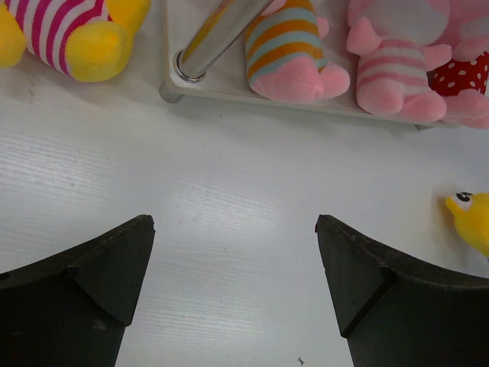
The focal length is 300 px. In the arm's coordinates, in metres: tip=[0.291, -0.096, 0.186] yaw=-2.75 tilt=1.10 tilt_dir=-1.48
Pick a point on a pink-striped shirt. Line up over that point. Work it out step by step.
Pink-striped shirt: pixel (46, 22)
Going straight down, the gripper lands at: (154, 224)
Gap right in the image ≈ -0.098 m
Gap up in the image ≈ 0.143 m
Image right, in the arm's axes = (cos(yaw), sin(yaw)) = (cos(-2.75), sin(-2.75)) = (-0.924, -0.382)
Image up, in the arm's axes = (-sin(yaw), cos(yaw)) = (0.382, -0.924)
Move = gap right · image right + gap up · image up = -0.098 · (-0.924, -0.382) + 0.143 · (0.382, -0.924) = (0.145, -0.095) m
New position = tip + move = (0.291, -0.096) + (0.145, -0.095) = (0.436, -0.191) m
Distance to move = √(0.145² + (-0.095)²) = 0.173 m
Lined up to begin with (within 0.02 m)? 0.173 ≥ 0.02, so no
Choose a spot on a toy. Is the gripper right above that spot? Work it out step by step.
Toy: pixel (82, 37)
Going straight down, the gripper lands at: (154, 224)
Gap right in the image ≈ -0.074 m
Gap up in the image ≈ 0.131 m
Image right, in the arm's axes = (cos(yaw), sin(yaw)) = (cos(-2.75), sin(-2.75)) = (-0.924, -0.382)
Image up, in the arm's axes = (-sin(yaw), cos(yaw)) = (0.382, -0.924)
Move = gap right · image right + gap up · image up = -0.074 · (-0.924, -0.382) + 0.131 · (0.382, -0.924) = (0.118, -0.093) m
New position = tip + move = (0.291, -0.096) + (0.118, -0.093) = (0.409, -0.189) m
Distance to move = √(0.118² + (-0.093)²) = 0.150 m
Lined up (within 0.02 m)? 0.150 ≥ 0.02, so no
